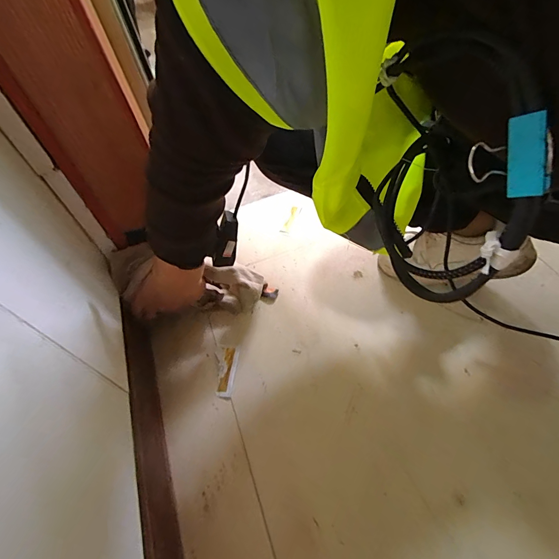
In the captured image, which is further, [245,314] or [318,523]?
[245,314]

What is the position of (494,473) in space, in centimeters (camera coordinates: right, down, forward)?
(26.8, 24.1, 40.0)

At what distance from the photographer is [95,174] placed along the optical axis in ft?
1.352

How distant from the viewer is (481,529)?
37.0cm

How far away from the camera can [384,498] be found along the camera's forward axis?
16.24 inches

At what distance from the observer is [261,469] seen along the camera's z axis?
0.450 metres

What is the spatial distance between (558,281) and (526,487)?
0.359 metres

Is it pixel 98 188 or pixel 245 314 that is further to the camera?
pixel 245 314

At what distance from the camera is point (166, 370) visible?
1.812 ft

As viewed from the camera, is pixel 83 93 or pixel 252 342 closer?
pixel 83 93

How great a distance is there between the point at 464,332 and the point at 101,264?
55.6cm

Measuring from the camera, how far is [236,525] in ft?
1.369

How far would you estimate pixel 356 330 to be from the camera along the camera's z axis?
1.790ft

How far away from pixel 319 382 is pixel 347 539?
0.189 metres

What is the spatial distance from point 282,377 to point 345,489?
17.0 cm

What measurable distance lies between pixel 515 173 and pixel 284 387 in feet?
1.451

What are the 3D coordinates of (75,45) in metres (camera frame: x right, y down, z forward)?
(-0.185, -0.215, 0.323)

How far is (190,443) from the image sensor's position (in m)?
0.481

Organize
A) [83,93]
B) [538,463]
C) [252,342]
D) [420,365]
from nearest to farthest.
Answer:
[83,93] → [538,463] → [420,365] → [252,342]

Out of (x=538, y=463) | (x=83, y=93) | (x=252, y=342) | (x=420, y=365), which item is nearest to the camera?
(x=83, y=93)

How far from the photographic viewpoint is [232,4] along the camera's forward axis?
14.6 cm

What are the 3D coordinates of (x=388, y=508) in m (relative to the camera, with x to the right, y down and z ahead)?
(0.135, 0.280, 0.405)

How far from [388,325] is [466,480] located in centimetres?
23.2
